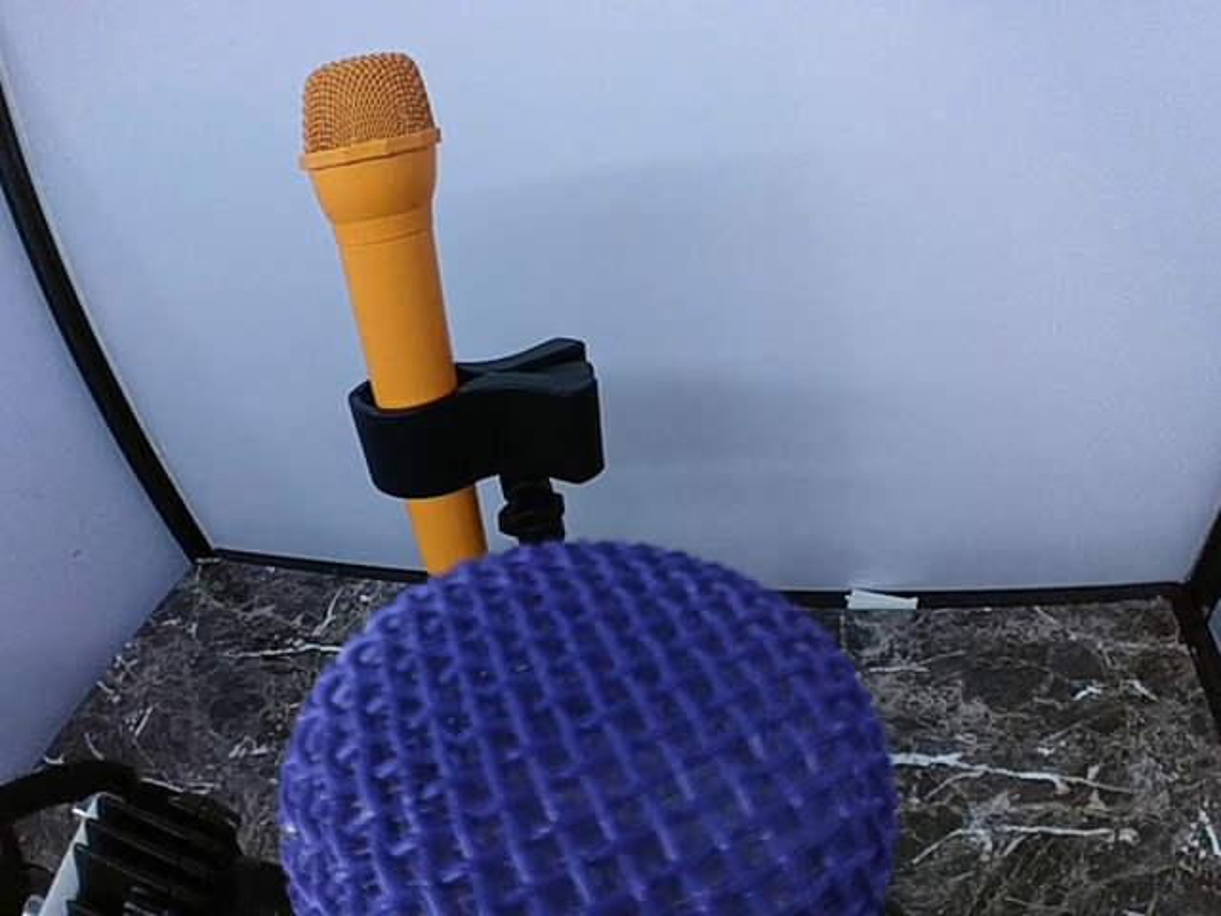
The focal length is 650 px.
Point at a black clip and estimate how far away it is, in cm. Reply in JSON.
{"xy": [519, 420], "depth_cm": 24.4}
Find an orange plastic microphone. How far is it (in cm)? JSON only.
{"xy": [371, 132], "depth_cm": 17.7}
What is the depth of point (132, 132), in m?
0.45
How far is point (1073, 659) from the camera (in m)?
0.41
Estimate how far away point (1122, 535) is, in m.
0.43
